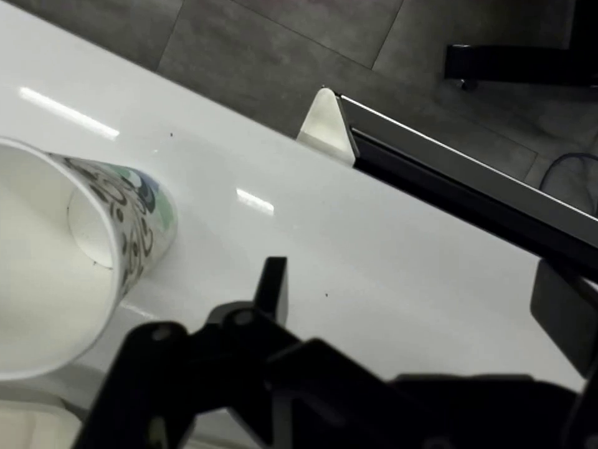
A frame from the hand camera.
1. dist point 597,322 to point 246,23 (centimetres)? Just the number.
108.0
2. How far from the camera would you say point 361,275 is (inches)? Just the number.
10.8
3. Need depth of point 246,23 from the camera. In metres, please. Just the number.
1.062
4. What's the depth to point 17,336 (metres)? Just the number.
0.178
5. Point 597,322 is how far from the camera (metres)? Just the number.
0.120
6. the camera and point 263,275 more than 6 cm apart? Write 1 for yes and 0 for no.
1
